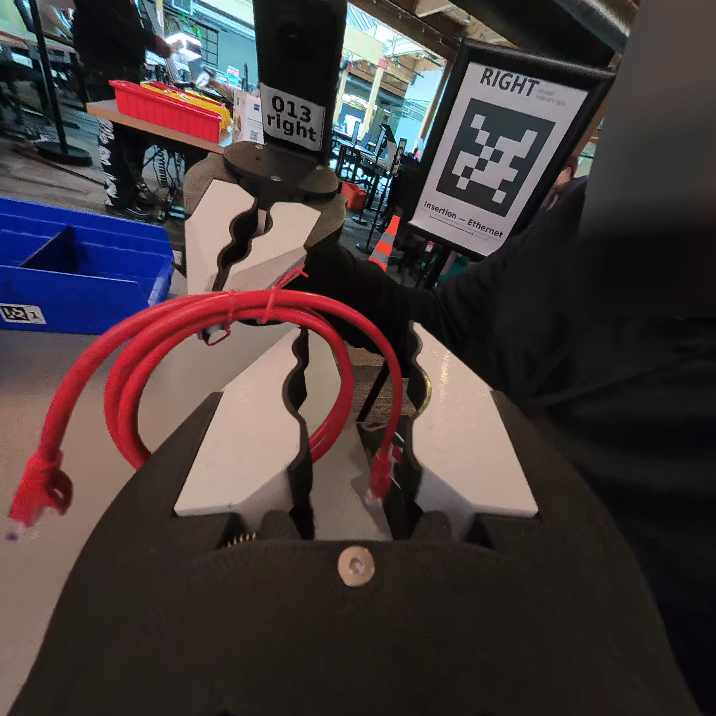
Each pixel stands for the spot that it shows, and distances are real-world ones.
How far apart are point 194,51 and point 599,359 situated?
4055 millimetres

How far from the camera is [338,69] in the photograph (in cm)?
16.6

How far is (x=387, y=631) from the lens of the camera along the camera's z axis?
1.67 inches

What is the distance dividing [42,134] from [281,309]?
464.5cm

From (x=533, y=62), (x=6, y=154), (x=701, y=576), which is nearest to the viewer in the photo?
(x=701, y=576)

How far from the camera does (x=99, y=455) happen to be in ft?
1.059

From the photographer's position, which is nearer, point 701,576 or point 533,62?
point 701,576

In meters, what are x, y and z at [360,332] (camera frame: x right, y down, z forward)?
(0.003, -0.029, 0.342)

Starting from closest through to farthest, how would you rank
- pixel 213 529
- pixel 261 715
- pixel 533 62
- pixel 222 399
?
pixel 261 715
pixel 213 529
pixel 222 399
pixel 533 62

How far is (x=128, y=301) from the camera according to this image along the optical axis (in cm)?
41.6

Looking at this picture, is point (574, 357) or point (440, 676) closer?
point (440, 676)

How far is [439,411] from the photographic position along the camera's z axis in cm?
8.5

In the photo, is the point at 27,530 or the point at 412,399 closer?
the point at 412,399

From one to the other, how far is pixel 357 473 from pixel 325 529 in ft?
0.279

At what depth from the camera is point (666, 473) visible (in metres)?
0.230

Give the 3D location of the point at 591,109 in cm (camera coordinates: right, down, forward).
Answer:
(36.1, -38.5, 46.5)

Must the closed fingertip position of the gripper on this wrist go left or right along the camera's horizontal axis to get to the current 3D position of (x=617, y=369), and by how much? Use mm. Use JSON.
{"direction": "right", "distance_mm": 237}

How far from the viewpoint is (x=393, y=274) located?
3.046m

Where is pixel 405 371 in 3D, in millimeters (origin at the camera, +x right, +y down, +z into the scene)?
(79, 23, 502)

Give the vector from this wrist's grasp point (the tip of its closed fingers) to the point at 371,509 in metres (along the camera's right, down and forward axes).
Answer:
(0.017, 0.202, 0.217)

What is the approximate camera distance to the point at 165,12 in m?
4.518

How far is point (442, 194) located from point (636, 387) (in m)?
0.510

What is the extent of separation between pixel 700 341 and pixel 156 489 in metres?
0.357

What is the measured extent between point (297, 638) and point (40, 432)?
43.5cm

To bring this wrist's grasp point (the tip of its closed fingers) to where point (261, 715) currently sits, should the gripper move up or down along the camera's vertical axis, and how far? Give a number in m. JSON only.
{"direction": "down", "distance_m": 0.059}

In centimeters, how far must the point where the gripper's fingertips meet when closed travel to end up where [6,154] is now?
407.8

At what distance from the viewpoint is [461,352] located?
1.514ft
